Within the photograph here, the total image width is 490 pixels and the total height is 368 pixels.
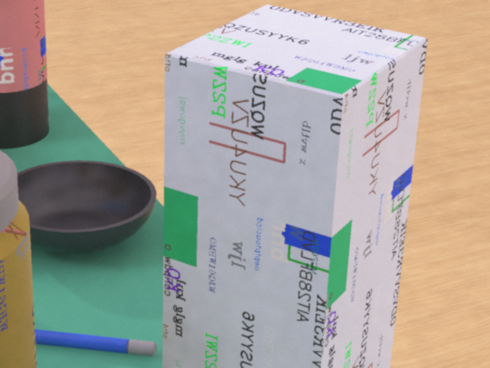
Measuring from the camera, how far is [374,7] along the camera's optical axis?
3731 millimetres

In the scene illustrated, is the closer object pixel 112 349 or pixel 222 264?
pixel 222 264

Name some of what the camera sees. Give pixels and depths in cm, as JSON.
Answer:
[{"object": "bowl", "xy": [84, 205], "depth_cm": 66.8}]

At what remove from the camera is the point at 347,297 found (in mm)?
385

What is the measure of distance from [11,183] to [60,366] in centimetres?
18.3

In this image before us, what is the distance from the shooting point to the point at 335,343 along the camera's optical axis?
15.19 inches

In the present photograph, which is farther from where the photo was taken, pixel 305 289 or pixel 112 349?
pixel 112 349

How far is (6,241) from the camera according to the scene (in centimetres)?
36.9

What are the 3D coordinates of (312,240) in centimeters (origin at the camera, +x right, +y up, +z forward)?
(2.2, -1.8, 36.1)

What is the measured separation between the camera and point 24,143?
752mm

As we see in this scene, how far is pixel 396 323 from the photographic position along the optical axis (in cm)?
201.3

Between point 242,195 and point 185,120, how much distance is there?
3.1cm

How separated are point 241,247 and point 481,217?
2.08m

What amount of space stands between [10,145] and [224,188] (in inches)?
15.93

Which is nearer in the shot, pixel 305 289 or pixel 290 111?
pixel 290 111

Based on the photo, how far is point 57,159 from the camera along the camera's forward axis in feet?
2.41

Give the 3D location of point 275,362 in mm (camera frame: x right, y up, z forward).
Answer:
(10, -61, 389)

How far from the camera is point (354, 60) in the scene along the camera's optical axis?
0.36 meters
